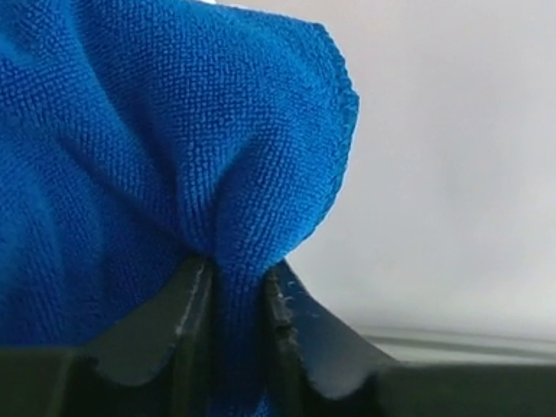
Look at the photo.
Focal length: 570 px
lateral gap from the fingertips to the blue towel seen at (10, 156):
Left by 0.052 m.
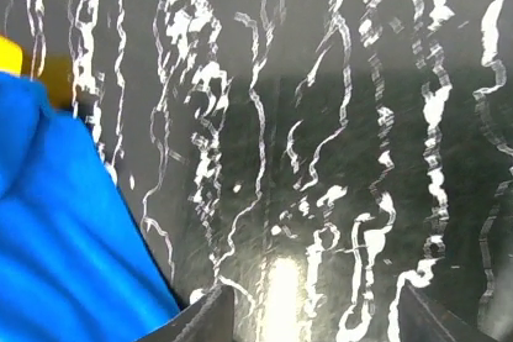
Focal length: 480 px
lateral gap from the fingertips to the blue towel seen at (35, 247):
Left by 0.237 m.
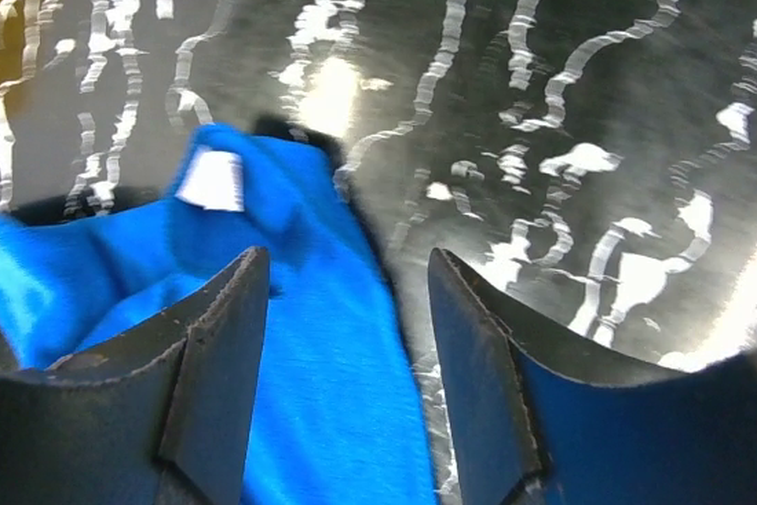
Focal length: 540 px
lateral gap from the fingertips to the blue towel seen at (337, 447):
Left by 0.006 m.
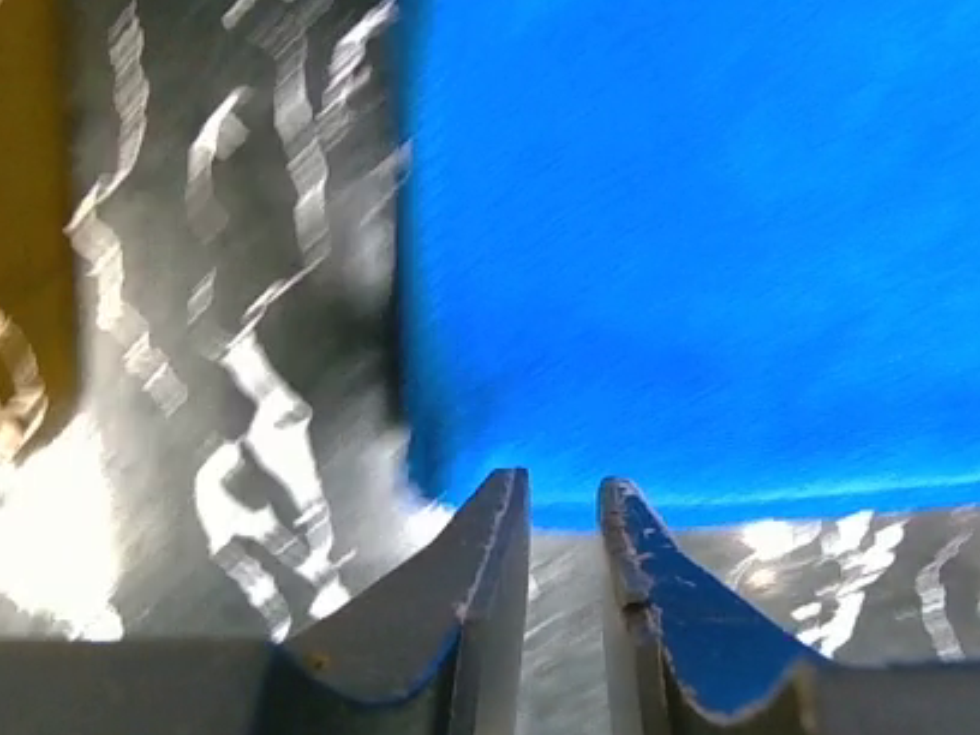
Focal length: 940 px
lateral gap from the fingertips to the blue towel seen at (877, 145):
Right by 0.080 m.
